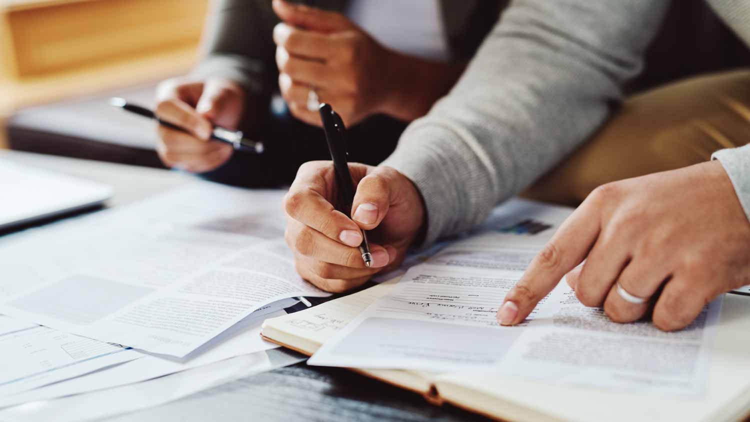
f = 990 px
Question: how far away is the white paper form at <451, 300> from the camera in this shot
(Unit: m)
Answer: The depth is 0.651 m.

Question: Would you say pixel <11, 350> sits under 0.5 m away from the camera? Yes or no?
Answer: No

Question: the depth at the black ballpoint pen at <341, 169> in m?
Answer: Approximately 0.699 m.

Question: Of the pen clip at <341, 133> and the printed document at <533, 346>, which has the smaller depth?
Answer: The printed document is nearer.

